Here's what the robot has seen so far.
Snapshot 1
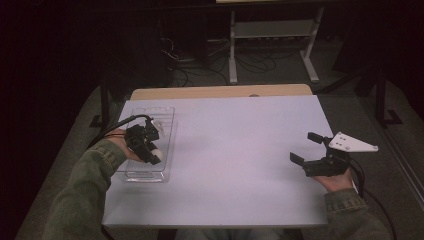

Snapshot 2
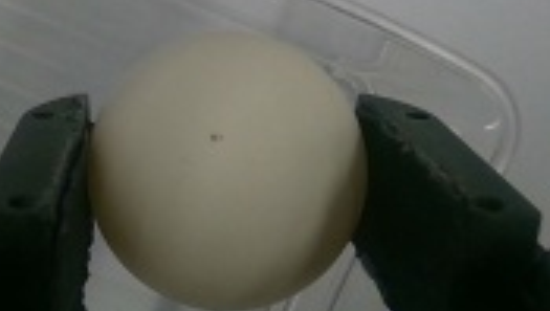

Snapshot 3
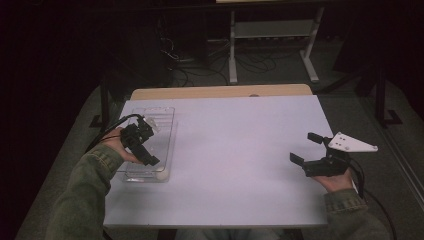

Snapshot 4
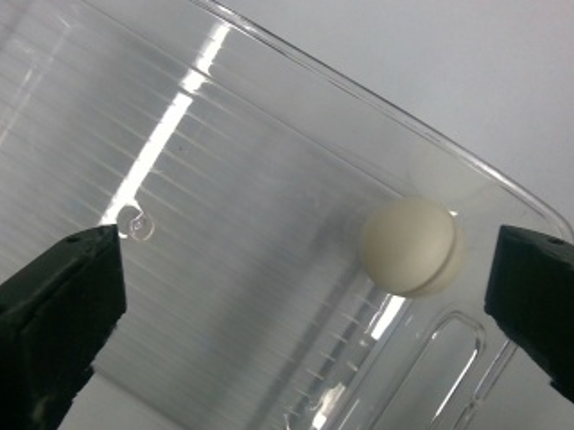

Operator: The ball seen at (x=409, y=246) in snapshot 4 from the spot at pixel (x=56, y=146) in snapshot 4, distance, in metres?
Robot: approximately 0.162 metres
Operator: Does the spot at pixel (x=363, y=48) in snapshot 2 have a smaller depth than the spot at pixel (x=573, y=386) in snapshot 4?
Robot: no
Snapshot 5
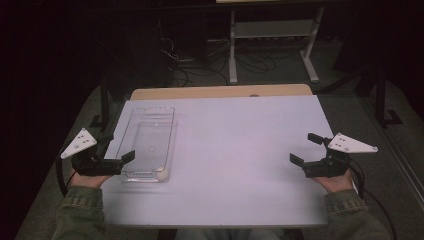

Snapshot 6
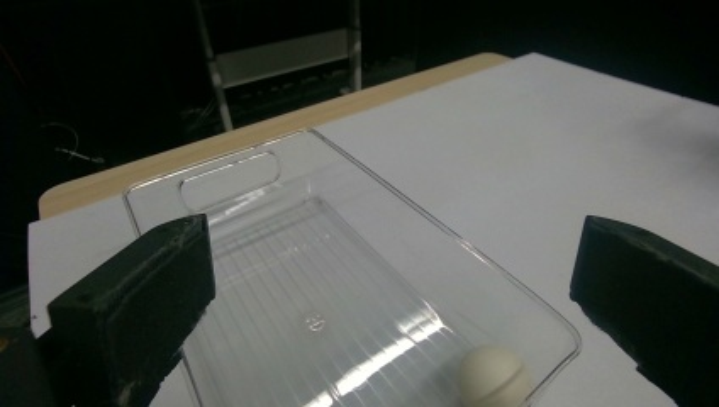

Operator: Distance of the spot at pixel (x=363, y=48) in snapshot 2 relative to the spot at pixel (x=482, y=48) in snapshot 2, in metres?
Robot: approximately 0.033 metres
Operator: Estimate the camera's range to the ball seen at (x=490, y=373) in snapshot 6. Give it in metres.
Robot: approximately 0.190 metres
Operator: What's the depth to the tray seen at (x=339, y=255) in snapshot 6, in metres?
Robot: approximately 0.311 metres
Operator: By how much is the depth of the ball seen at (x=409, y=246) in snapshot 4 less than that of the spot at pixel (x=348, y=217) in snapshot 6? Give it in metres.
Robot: 0.212 metres
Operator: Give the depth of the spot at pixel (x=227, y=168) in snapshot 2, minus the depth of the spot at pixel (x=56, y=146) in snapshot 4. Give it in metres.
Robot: -0.105 metres
